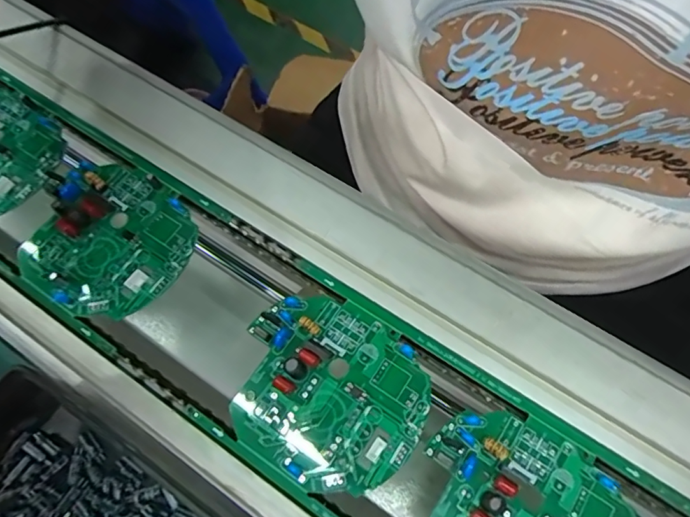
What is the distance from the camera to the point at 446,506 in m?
0.215

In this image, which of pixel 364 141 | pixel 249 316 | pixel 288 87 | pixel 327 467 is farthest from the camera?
pixel 288 87

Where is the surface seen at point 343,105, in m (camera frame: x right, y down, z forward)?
(-0.001, -0.143, 0.457)

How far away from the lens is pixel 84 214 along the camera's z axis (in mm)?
280

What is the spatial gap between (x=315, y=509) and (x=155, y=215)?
178mm

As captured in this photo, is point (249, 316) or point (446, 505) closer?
point (446, 505)

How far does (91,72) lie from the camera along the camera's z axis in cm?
31.7

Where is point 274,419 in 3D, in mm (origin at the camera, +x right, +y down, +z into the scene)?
(-33, 77, 237)

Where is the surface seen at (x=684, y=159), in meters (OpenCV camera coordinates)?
(0.158, -0.046, 0.214)

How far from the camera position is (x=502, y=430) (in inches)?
8.83

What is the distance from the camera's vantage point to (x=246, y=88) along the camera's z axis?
0.952 m

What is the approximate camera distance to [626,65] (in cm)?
18.3

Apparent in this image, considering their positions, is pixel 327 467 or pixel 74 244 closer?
pixel 327 467

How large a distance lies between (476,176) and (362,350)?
0.130 m

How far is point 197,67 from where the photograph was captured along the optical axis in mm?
1257

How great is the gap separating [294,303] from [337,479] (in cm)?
8.6

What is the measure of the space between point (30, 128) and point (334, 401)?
0.253m

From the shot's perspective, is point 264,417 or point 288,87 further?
point 288,87

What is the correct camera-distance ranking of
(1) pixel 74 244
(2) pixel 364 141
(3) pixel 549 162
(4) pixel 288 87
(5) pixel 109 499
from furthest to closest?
1. (4) pixel 288 87
2. (2) pixel 364 141
3. (1) pixel 74 244
4. (3) pixel 549 162
5. (5) pixel 109 499

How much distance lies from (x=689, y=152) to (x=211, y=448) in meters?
0.257

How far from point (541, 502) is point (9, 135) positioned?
356mm

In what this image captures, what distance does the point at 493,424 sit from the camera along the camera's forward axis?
22.6 cm

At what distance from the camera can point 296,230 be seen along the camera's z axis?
0.269 m
